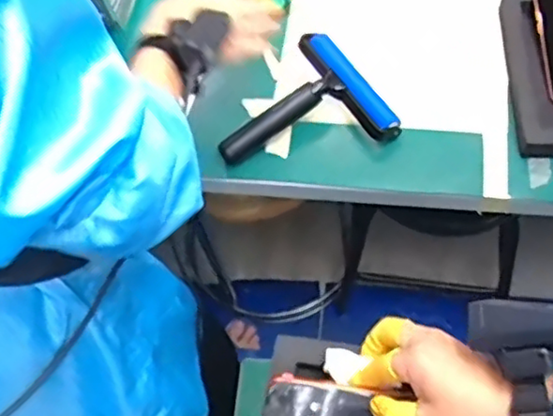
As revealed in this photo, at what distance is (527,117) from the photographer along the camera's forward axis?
0.65 meters

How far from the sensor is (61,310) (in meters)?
0.51

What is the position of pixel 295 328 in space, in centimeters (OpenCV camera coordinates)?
(4.2, 24.4, 132.7)

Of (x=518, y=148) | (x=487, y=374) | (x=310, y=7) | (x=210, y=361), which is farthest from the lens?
(x=210, y=361)

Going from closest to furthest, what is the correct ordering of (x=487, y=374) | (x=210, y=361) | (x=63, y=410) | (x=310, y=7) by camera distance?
(x=487, y=374) < (x=63, y=410) < (x=310, y=7) < (x=210, y=361)

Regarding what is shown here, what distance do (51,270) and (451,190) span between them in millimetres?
391

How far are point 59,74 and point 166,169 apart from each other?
90mm

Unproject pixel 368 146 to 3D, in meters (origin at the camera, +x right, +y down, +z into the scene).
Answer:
(0.102, -0.067, 0.697)

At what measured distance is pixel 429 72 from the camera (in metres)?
0.85

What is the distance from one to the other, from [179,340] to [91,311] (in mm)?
174

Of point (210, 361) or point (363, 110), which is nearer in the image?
point (363, 110)

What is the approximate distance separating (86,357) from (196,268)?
75.5cm

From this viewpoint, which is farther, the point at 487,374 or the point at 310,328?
the point at 310,328

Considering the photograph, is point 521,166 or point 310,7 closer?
point 521,166

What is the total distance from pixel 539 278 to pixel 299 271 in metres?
0.53

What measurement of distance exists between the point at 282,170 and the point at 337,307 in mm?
670

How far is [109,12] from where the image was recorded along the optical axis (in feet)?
2.52

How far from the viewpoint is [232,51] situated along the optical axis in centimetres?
62.1

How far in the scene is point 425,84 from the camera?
85.9cm

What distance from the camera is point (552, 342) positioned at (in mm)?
385

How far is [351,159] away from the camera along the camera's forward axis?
698 mm

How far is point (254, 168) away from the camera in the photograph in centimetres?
70.3

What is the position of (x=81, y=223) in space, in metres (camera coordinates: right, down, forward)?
(-0.114, 0.009, 0.393)
